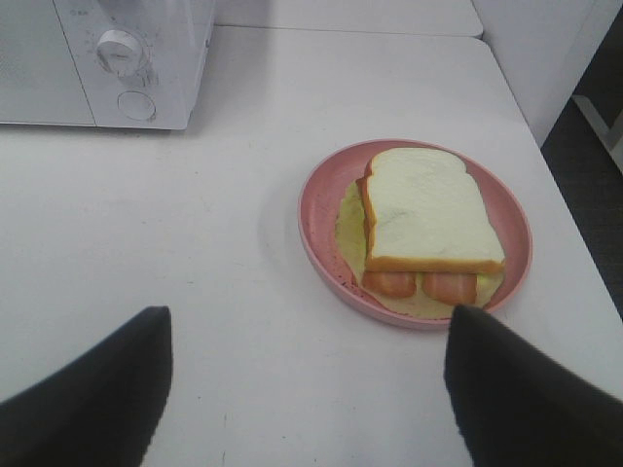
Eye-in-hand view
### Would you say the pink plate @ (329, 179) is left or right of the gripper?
right

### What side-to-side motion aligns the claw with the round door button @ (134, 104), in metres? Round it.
0.17 m left

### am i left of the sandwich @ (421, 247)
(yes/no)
yes

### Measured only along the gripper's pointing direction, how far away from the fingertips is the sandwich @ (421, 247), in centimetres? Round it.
24 cm

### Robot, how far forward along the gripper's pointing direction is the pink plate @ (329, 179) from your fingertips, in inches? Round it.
14 in

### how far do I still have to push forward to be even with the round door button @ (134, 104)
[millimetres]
397 mm

